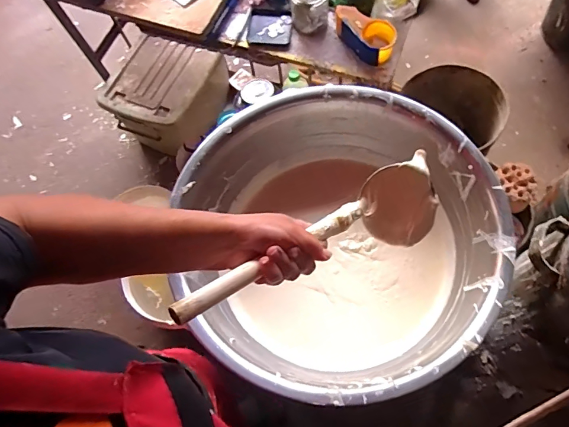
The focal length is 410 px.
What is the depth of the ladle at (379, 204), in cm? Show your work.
Edge pixels: (173, 321), (426, 155)
True size ≈ 33.4 cm
Size in the image = √((426 - 173)² + (321 - 155)²) = 303 px
Depth = focal length · true size / size in the image = 410 · 33.4 / 303 = 45.2 cm
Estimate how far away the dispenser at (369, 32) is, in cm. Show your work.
Edge pixels: (334, 13), (396, 38)
True size ≈ 15.1 cm
Size in the image = √((396 - 334)² + (38 - 13)²) = 67 px
Depth = focal length · true size / size in the image = 410 · 15.1 / 67 = 92.4 cm
